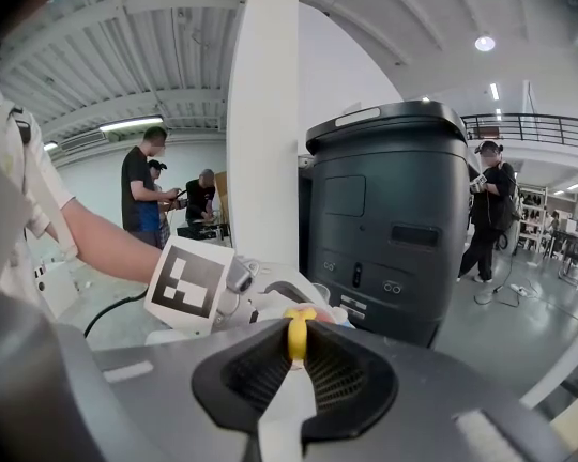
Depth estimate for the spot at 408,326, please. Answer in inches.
about 14.3 inches
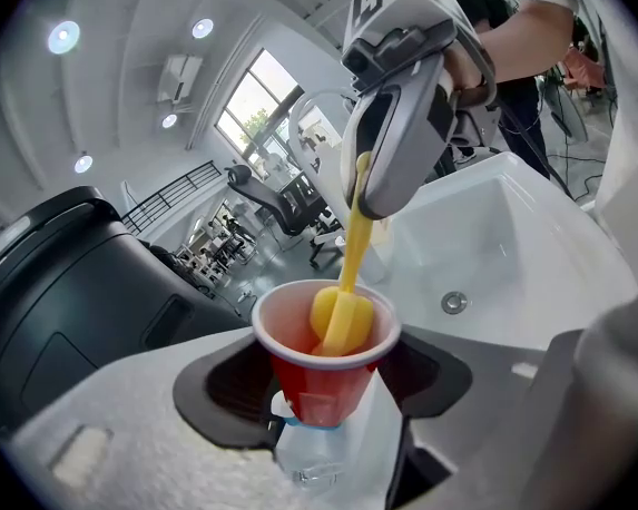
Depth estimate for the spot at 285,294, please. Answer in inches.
about 4.7 inches
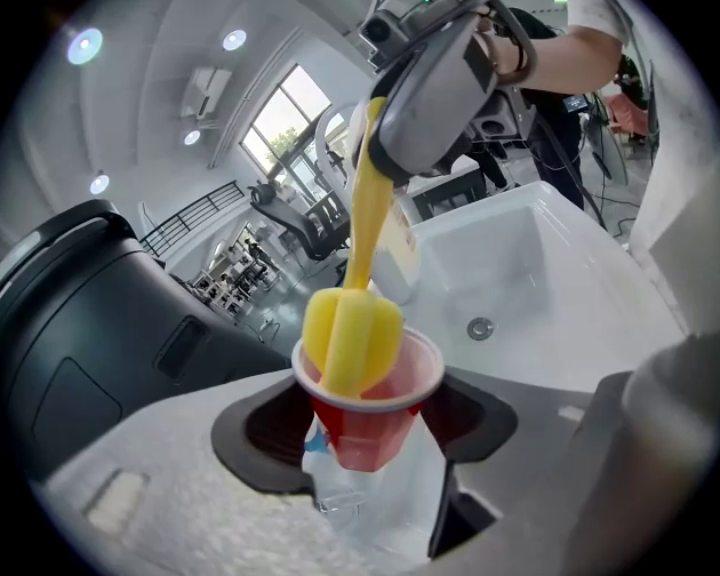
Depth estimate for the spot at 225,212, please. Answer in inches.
about 174.9 inches
